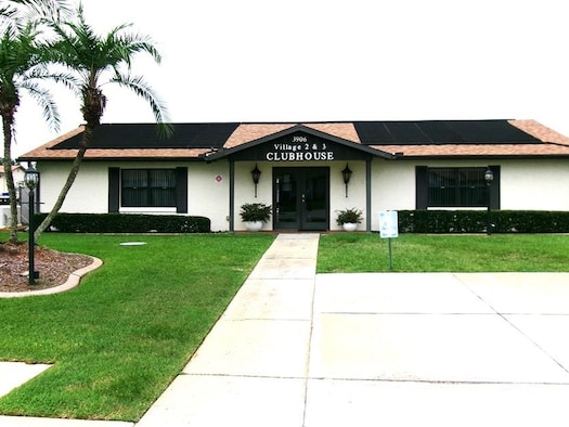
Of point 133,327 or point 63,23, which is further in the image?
point 63,23

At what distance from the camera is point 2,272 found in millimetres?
8120

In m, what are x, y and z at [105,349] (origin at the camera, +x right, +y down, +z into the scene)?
(-1.82, 1.38, 4.74)

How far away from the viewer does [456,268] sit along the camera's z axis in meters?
9.38

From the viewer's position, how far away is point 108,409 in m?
3.46

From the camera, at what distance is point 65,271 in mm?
8604

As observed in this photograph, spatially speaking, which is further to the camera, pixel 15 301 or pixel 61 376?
pixel 15 301

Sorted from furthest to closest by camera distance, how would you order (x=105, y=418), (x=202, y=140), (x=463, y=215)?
1. (x=202, y=140)
2. (x=463, y=215)
3. (x=105, y=418)

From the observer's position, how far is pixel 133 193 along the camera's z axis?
1804cm

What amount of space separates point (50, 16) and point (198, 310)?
6.76 m

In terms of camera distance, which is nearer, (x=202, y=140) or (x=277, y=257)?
(x=277, y=257)

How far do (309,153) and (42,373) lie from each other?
1286cm

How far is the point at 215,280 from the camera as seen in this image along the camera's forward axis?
26.8 ft

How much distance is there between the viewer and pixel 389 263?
31.6 feet

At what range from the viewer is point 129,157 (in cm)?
1748

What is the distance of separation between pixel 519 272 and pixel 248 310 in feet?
18.2

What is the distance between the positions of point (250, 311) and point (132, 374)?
2434mm

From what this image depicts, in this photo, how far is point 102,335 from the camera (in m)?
5.18

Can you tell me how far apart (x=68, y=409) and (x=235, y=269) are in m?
5.91

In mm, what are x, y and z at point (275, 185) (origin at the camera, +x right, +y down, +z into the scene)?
(-337, -1069, 17784)

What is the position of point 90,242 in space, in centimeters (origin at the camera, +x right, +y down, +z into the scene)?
(-577, 85, 1372)

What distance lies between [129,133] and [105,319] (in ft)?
52.8

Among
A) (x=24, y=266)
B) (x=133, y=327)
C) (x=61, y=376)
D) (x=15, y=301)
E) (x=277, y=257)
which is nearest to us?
(x=61, y=376)
